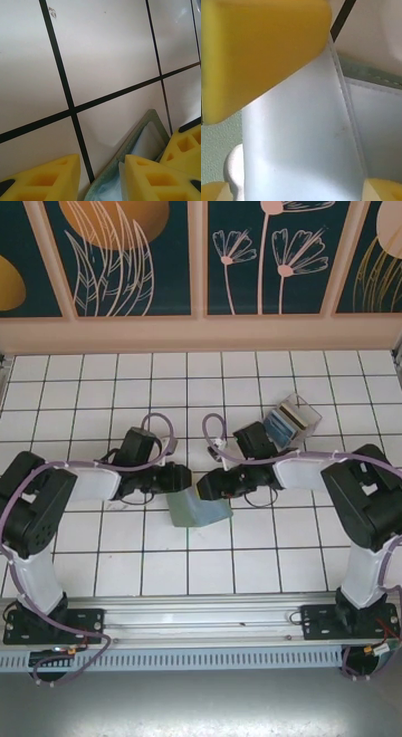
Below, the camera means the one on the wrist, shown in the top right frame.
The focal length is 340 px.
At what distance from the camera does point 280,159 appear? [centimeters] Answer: 12.1
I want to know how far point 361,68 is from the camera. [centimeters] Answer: 11.1
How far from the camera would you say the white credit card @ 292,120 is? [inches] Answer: 4.6
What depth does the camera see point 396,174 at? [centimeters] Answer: 10.5
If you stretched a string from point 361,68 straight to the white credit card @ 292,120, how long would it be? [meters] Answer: 0.029
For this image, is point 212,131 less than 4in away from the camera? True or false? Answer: false
